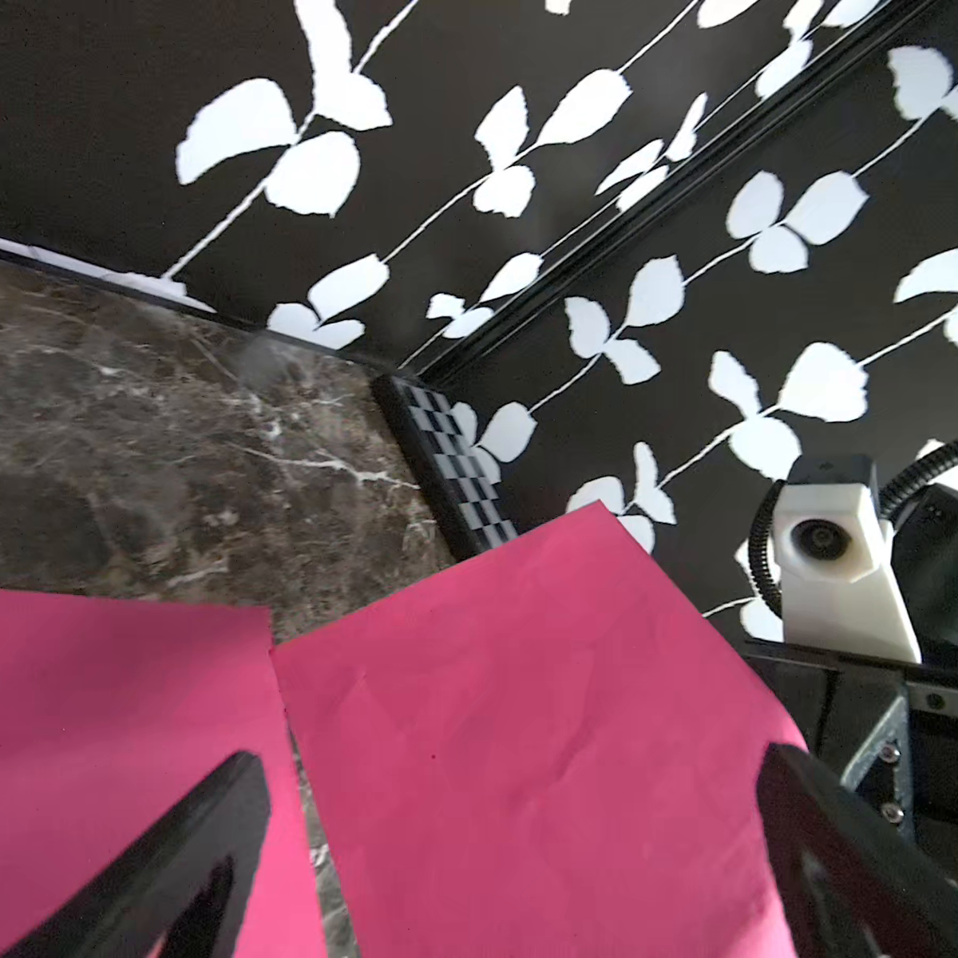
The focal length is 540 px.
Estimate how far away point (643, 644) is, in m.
0.182
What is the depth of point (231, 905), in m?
0.084
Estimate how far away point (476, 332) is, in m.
0.844
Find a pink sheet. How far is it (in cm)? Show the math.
Pixel: (532, 723)
Edges: (329, 844), (778, 703)
Span in the image = √((778 − 329)² + (844 − 703)²) = 471 px
Physical span ≈ 13.7 cm
Depth = focal length × physical span / span in the image = 540 × 13.7 / 471 = 15.7 cm
